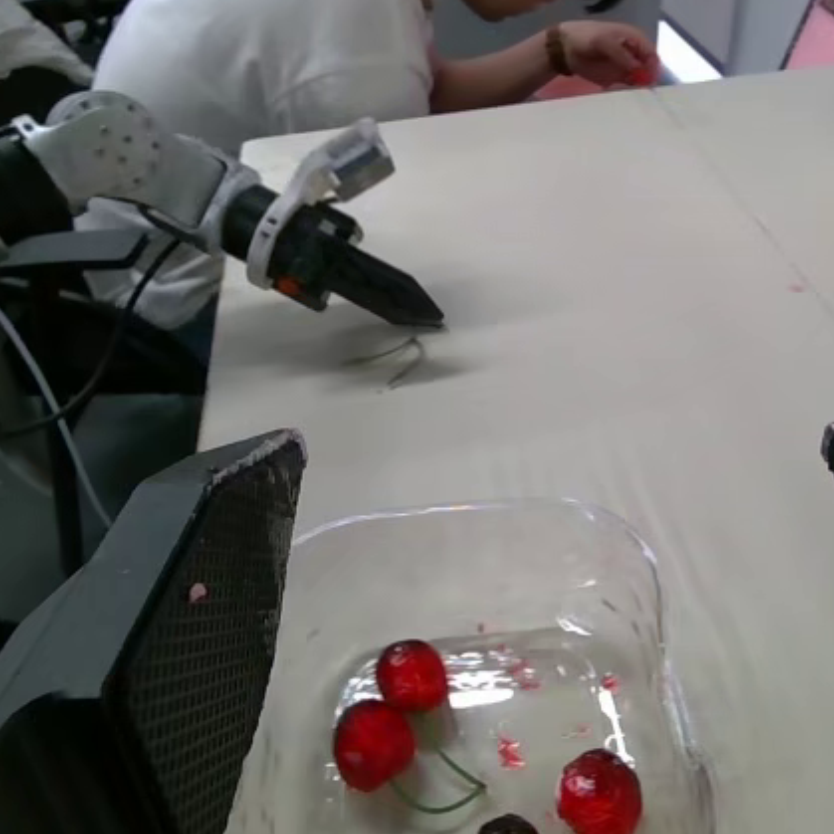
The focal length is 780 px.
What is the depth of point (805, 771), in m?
0.289
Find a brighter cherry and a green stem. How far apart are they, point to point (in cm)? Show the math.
Brighter cherry: at (602, 801), depth ~ 26.8 cm
Green stem: at (432, 811), depth ~ 29.1 cm
Difference in the image plane ~ 6.3 cm
Depth difference = 29.1 - 26.8 = 2.3 cm
Distance = sqrt(difference in the image plane**2 + depth difference**2) = sqrt(6.3**2 + 2.3**2) = 6.7 cm
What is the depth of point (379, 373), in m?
0.479
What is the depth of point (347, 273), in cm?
46.9
